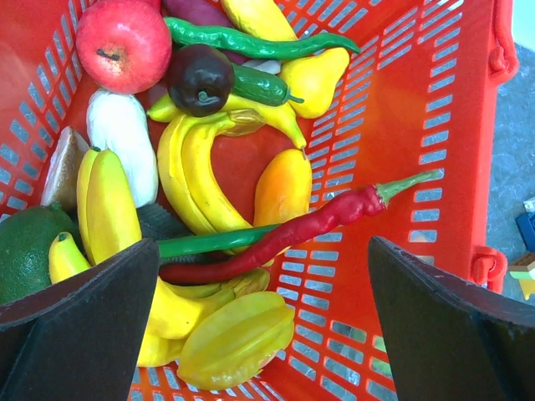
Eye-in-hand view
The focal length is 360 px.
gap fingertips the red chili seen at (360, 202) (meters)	0.15
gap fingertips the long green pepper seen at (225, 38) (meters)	0.29
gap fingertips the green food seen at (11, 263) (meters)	0.19
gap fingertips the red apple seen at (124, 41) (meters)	0.23
